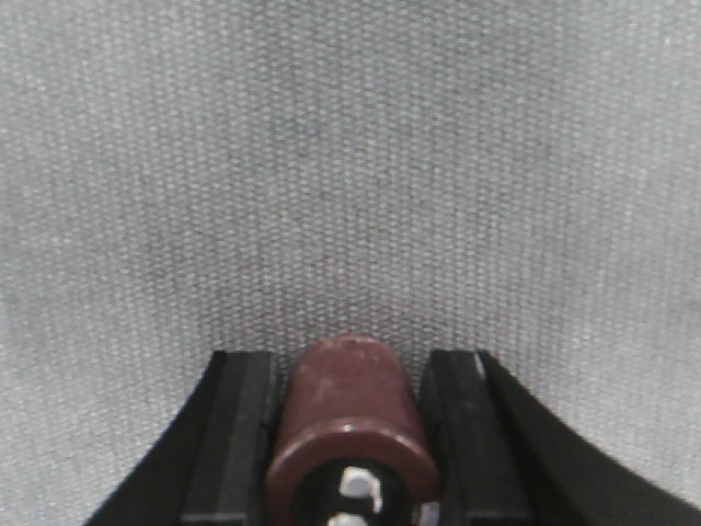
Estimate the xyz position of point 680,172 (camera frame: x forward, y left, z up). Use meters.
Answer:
(0.114, -0.069, 0.015)

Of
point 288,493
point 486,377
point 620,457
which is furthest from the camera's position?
point 620,457

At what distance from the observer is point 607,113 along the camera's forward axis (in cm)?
11.2

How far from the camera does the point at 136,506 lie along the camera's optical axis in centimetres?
7.1

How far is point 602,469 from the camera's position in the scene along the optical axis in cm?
7.4

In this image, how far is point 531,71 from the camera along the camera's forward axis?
0.111 metres

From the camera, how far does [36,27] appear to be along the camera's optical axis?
0.349 feet

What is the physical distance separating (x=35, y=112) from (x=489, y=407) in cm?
10.6

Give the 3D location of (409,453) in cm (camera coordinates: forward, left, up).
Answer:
(8.7, -0.9, -3.3)

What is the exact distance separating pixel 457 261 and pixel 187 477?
69 millimetres

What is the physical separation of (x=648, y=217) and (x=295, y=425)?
0.282 feet

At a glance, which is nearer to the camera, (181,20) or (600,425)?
(181,20)

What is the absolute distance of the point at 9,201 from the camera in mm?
113

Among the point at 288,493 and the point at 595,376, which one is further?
the point at 595,376

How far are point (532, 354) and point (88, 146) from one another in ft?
0.350

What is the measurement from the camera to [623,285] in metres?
0.121

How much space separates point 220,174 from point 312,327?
3.9 centimetres

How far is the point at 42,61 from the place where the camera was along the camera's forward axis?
0.353 ft

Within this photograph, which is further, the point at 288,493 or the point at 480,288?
the point at 480,288

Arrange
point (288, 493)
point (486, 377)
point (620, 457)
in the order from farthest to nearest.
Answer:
point (620, 457)
point (486, 377)
point (288, 493)

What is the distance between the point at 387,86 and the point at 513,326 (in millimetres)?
60

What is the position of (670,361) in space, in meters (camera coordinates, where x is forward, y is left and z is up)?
(0.124, -0.073, -0.026)

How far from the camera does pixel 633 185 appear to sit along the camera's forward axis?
0.116m
